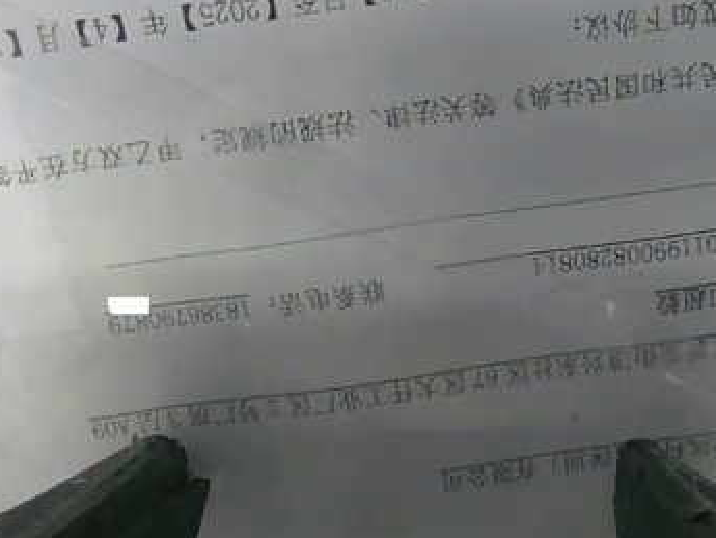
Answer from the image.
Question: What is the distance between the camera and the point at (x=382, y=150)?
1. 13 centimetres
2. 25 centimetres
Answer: 1

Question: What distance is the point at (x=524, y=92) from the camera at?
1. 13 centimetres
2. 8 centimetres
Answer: 1

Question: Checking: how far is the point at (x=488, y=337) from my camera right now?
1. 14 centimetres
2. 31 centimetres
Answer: 1

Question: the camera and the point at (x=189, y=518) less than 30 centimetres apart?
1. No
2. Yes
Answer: 2

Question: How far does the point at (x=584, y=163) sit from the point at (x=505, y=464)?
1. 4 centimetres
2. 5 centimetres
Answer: 2

